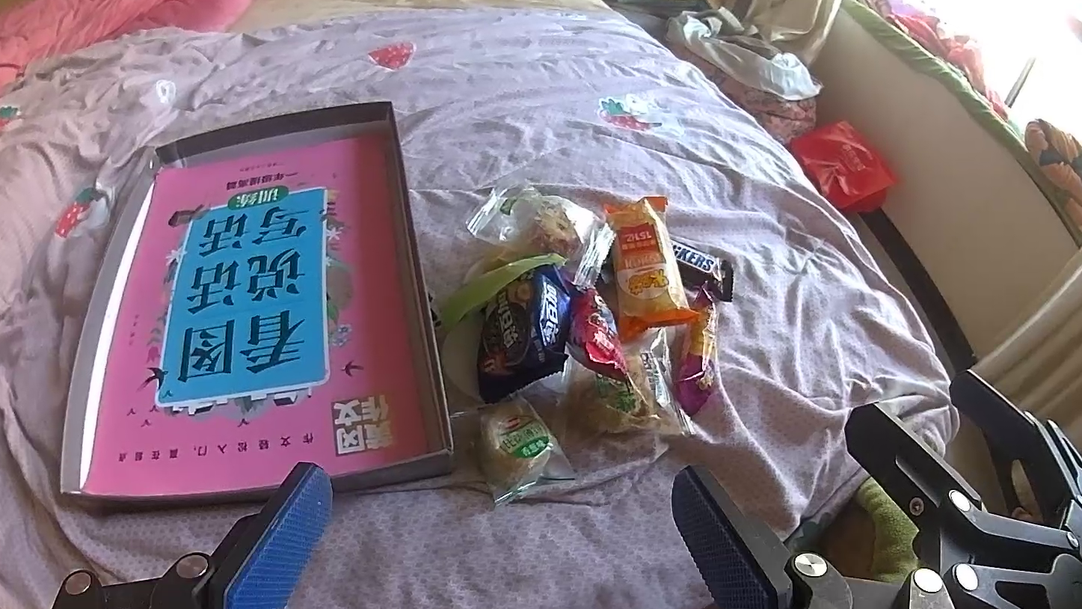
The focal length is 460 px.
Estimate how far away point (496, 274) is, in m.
0.25
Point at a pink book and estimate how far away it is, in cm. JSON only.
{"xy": [259, 331], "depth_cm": 25.2}
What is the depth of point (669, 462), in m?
0.24
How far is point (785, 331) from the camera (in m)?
0.30
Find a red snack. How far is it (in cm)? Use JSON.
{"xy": [596, 347], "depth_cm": 21.3}
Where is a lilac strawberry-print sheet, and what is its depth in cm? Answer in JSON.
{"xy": [438, 604], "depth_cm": 20.0}
